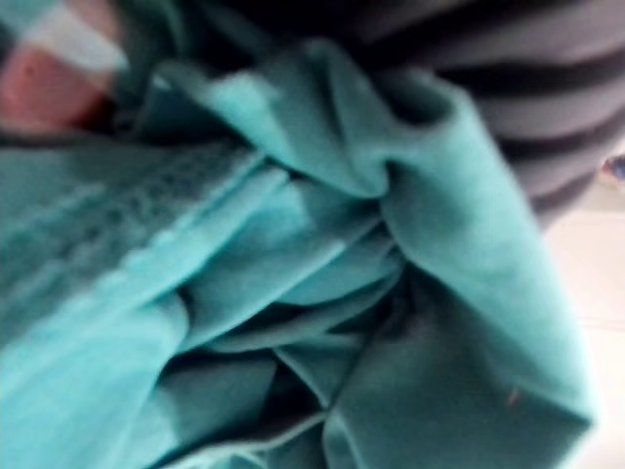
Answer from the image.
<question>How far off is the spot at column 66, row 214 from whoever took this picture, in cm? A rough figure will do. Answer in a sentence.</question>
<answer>The spot at column 66, row 214 has a depth from the camera of 5 centimetres.</answer>
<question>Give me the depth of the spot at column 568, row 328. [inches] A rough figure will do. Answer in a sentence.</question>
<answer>The spot at column 568, row 328 sits 2 inches from the camera.</answer>
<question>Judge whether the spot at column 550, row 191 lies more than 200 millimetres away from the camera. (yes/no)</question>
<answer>No.</answer>
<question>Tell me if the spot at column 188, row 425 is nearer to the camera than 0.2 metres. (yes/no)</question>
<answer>Yes.</answer>
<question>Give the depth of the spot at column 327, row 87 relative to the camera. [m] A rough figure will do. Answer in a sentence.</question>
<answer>The camera sees the spot at column 327, row 87 at a depth of 0.05 metres.</answer>
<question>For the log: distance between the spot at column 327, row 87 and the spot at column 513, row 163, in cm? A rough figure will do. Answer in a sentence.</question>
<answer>Measured point to point, the spot at column 327, row 87 and the spot at column 513, row 163 are 4 centimetres apart.</answer>
